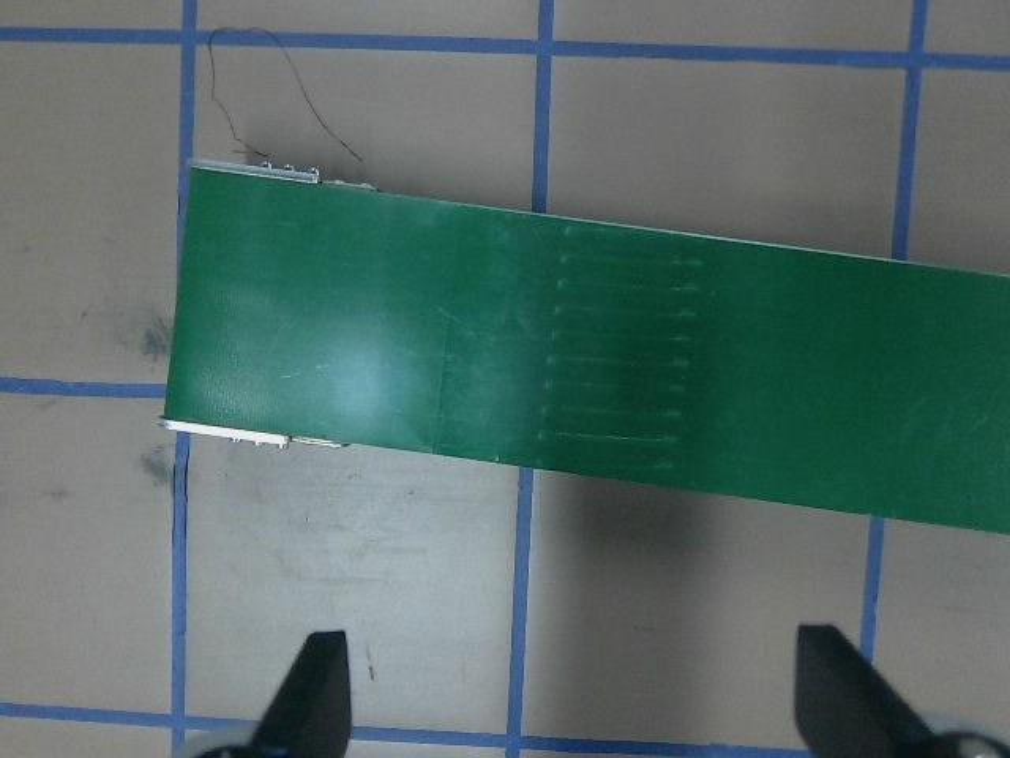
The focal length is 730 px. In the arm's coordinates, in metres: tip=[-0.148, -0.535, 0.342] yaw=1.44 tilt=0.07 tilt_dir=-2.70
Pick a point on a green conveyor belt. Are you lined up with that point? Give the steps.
Green conveyor belt: pixel (822, 379)
Going straight down, the gripper lands at: (547, 455)
Error right in the image ≈ 0.163 m
Error up in the image ≈ 0.044 m
Image right, in the arm's axes = (cos(yaw), sin(yaw)) = (cos(1.44), sin(1.44)) = (0.130, 0.991)
Image up, in the arm's axes = (-sin(yaw), cos(yaw)) = (-0.991, 0.130)
Move = error right × image right + error up × image up = 0.163 × (0.130, 0.991) + 0.044 × (-0.991, 0.130) = (-0.022, 0.167) m
New position = tip + move = (-0.148, -0.535) + (-0.022, 0.167) = (-0.170, -0.368) m
Length of the move = √((-0.022)² + 0.167²) = 0.168 m
Lined up (within 0.02 m)? 0.168 ≥ 0.02, so no
